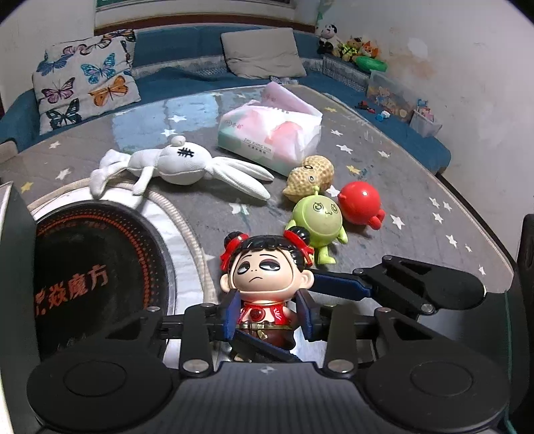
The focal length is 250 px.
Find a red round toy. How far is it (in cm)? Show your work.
Position in the image: (360, 204)
Endpoints: (353, 181), (367, 225)
Apparent size = √((367 − 353)² + (225 − 181)²) = 46 px
Real size ≈ 5.0 cm
Depth = focal length × real size / apparent size = 250 × 5.0 / 46 = 27.2 cm
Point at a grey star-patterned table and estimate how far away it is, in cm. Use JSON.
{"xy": [417, 187], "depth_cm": 37.2}
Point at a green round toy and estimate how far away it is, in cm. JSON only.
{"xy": [317, 220], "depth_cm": 21.4}
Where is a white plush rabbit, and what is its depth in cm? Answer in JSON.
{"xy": [180, 164], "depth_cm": 23.8}
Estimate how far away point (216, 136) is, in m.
0.351
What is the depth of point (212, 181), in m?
0.286
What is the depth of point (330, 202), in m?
0.223
